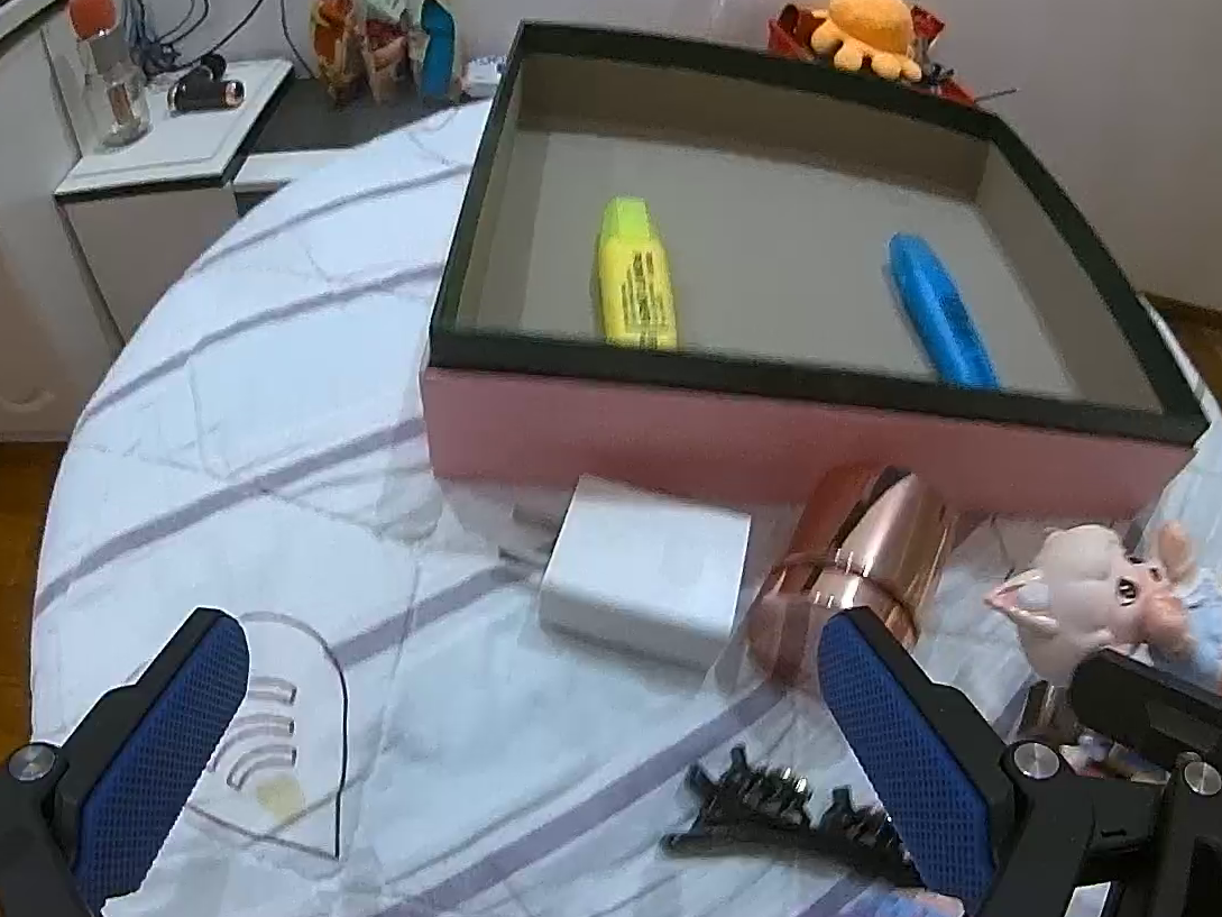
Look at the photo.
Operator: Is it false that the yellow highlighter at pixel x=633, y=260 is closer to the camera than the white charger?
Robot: yes
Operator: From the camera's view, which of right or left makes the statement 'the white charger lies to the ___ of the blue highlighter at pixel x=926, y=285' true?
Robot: left
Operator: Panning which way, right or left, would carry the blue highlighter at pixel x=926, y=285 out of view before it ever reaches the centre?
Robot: left
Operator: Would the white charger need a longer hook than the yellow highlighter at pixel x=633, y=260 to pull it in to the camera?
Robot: no
